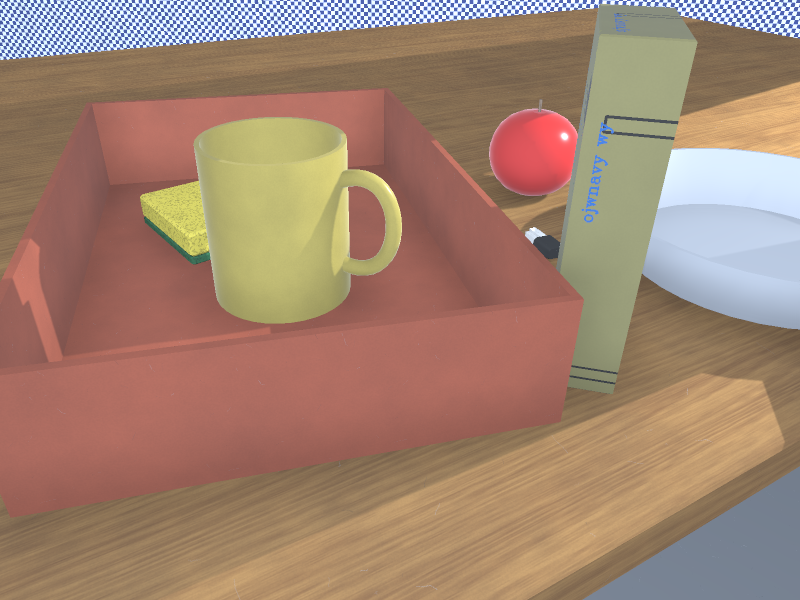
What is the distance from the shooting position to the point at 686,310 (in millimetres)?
441

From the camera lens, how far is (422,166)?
20.54 inches

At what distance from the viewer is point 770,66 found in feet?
3.48

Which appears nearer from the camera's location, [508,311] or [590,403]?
[508,311]

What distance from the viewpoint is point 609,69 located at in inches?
11.09

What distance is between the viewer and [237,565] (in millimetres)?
271

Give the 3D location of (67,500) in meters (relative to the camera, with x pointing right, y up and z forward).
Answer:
(-0.145, -0.088, 0.291)

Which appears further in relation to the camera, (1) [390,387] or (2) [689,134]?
(2) [689,134]

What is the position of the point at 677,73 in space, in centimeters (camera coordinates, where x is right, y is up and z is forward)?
(11.5, 9.4, 27.6)

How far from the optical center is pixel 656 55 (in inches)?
10.81

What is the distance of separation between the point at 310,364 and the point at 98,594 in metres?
0.12

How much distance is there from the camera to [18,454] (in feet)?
0.90

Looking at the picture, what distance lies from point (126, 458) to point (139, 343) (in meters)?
0.12

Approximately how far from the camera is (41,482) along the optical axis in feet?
0.93

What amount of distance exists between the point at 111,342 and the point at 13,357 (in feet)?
0.30

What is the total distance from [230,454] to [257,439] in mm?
14

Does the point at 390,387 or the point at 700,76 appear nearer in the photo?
the point at 390,387
